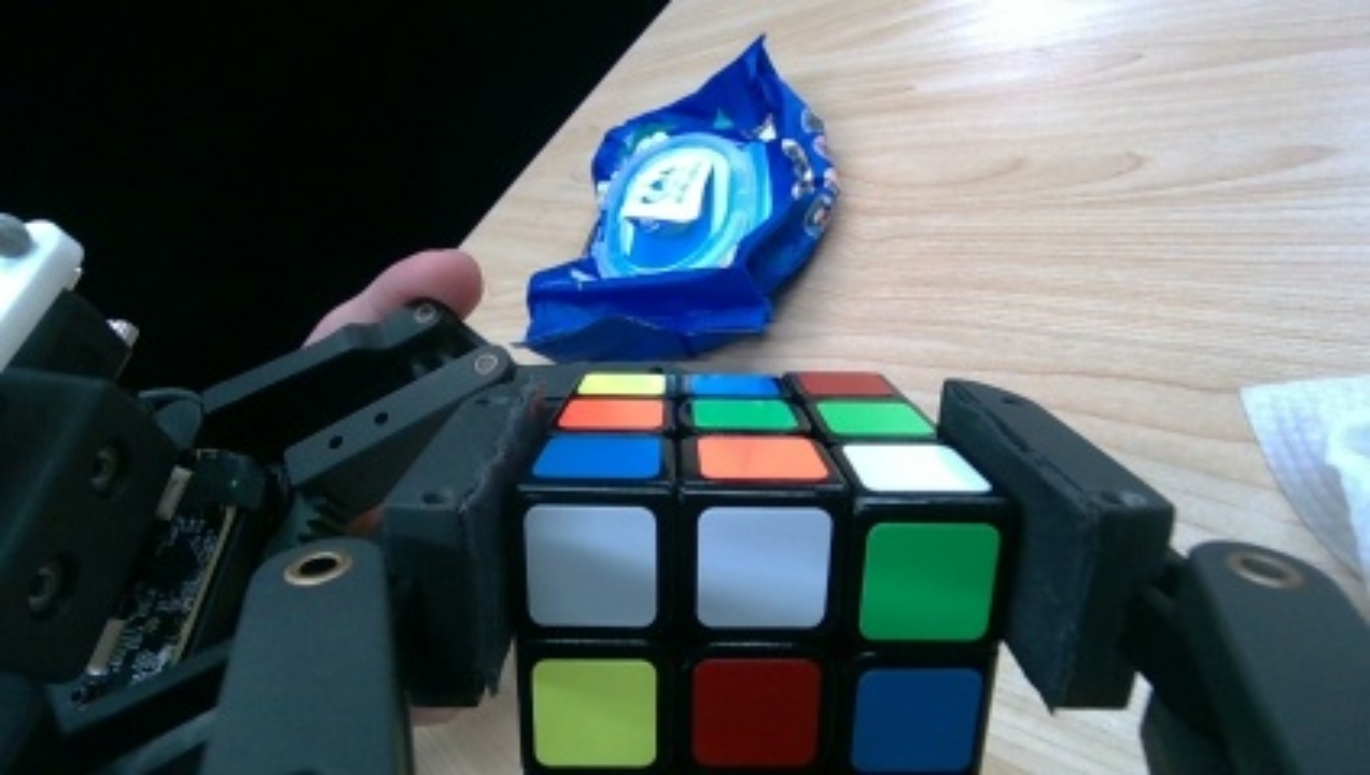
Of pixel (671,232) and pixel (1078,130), pixel (1078,130) is lower.
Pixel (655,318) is 1.2 inches above the table.
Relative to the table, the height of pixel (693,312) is 1.2 inches.
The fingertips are 4.6 inches off the table.
